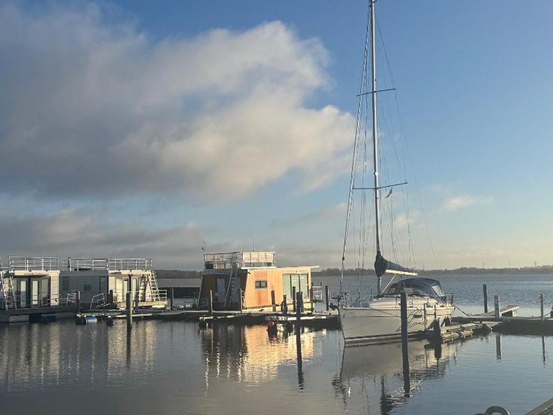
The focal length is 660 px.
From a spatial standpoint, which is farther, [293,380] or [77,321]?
[77,321]

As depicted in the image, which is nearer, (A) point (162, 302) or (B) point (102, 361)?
(B) point (102, 361)

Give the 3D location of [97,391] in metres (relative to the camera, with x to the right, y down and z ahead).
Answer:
(-6.02, 6.23, 21.66)

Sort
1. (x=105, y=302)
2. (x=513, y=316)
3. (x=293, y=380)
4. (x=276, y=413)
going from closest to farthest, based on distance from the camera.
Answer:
(x=276, y=413)
(x=293, y=380)
(x=513, y=316)
(x=105, y=302)

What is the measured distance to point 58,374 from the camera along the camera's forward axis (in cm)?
2544

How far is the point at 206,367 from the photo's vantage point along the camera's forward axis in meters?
27.4

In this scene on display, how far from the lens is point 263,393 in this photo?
70.7ft

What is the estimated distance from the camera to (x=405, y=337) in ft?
86.8

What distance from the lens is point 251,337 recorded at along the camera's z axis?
1549 inches

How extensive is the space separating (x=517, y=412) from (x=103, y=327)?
3255 cm

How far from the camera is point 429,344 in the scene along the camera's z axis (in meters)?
35.7

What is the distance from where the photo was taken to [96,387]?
22.4 metres

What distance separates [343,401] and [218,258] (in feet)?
117

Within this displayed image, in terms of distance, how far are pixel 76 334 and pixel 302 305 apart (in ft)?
63.9

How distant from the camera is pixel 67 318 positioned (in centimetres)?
5132

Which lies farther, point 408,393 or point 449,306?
point 449,306

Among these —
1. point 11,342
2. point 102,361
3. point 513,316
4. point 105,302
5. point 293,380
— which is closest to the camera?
point 293,380

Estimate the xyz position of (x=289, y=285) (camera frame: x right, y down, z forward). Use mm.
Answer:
(1034, 6777, 56848)

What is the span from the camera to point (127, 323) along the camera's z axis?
44.9m

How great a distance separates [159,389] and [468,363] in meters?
14.0

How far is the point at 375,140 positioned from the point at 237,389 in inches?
742

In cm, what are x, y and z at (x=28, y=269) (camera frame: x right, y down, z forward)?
(-2059, 521, 5343)

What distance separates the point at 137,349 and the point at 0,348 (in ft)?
24.5
